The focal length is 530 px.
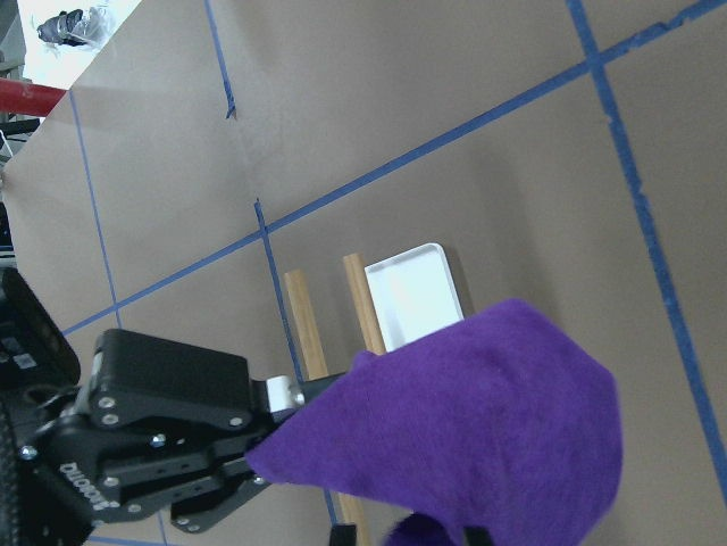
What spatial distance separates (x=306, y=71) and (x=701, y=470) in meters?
0.52

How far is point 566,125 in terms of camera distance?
16.26 inches

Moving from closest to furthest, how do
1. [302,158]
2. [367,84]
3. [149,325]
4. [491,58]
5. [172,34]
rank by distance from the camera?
[491,58] < [367,84] < [302,158] < [172,34] < [149,325]

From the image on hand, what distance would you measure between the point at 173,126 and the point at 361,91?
1.127ft

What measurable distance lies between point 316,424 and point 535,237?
29.8cm

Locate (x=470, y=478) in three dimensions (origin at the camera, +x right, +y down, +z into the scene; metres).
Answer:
(0.036, 0.071, 0.179)

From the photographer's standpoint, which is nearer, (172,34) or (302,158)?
(302,158)

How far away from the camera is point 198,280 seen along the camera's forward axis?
741 millimetres

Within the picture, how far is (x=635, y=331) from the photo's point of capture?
394 mm

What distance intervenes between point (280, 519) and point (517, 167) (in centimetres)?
52.0

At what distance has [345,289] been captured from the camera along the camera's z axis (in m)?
0.57

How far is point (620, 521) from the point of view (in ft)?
1.35

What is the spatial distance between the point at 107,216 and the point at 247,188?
0.37m

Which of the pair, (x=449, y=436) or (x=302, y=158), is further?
(x=302, y=158)

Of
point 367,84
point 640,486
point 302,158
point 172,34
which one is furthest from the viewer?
point 172,34

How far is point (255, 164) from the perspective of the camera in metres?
0.65

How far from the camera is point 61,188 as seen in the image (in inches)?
39.05

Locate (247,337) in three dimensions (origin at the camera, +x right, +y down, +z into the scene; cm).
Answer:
(-15.4, 8.6, 68.5)

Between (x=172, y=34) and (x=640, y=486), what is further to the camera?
(x=172, y=34)

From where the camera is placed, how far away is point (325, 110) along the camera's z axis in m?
0.57

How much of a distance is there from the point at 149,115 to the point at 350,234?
16.76 inches

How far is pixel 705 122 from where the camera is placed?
356 millimetres

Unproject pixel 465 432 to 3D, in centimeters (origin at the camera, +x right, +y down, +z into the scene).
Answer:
(3.5, 5.6, 18.4)
